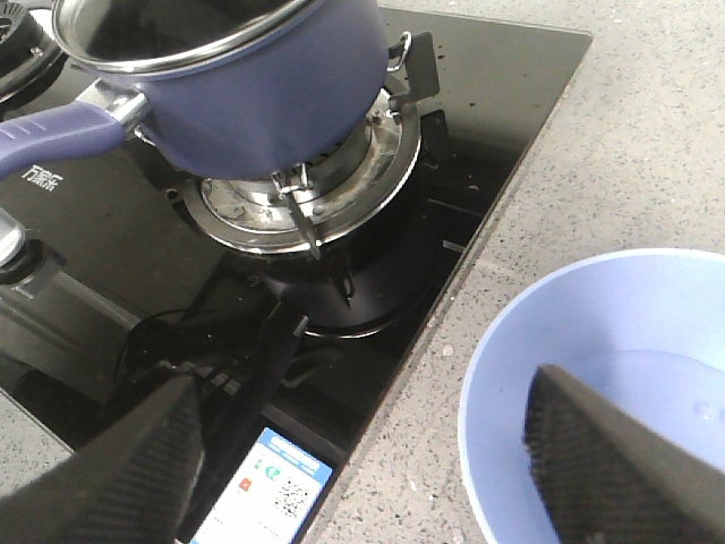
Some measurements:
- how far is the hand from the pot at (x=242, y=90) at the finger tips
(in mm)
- 194 millimeters
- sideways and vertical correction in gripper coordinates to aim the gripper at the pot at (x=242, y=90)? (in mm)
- left: 57 millimeters; up: 54 millimeters
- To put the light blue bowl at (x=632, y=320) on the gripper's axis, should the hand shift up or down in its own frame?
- down
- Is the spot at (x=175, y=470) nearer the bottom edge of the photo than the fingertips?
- yes
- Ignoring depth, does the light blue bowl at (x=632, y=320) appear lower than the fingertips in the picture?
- no
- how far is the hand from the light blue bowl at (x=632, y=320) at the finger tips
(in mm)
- 183 millimeters
